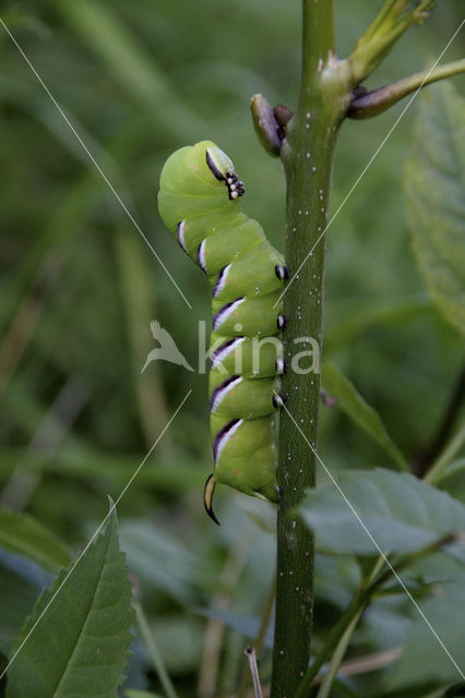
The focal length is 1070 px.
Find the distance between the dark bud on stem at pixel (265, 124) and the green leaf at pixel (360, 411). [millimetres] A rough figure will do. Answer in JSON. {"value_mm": 70}
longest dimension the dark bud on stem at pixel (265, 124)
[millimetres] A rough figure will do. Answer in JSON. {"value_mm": 13}
